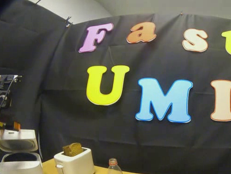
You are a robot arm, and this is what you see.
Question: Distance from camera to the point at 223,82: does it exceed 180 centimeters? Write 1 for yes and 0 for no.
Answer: 0

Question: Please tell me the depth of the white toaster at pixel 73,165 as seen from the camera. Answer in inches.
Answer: 23.6 inches

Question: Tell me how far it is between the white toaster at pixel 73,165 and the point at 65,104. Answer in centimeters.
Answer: 64.5 centimeters

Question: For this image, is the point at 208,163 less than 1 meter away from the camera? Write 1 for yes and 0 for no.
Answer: 1

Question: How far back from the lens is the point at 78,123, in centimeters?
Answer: 108.5 centimeters

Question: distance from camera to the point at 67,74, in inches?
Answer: 48.8 inches

